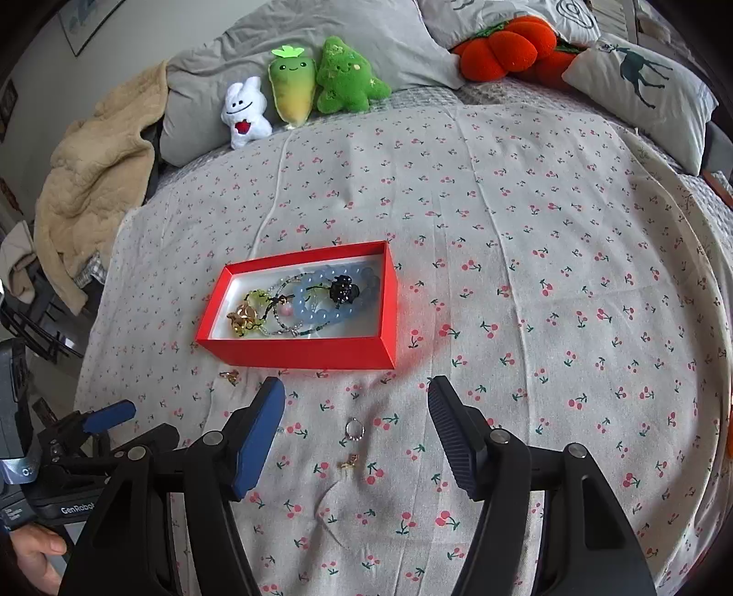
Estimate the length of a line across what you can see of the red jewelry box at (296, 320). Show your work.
Physical size ~ 10.9 cm
Opposite edges: (296, 252), (296, 368)
Size in pixels = 368 - 252 = 116 px
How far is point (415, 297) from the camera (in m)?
0.26
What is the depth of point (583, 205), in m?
0.25
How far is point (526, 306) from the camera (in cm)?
22.0
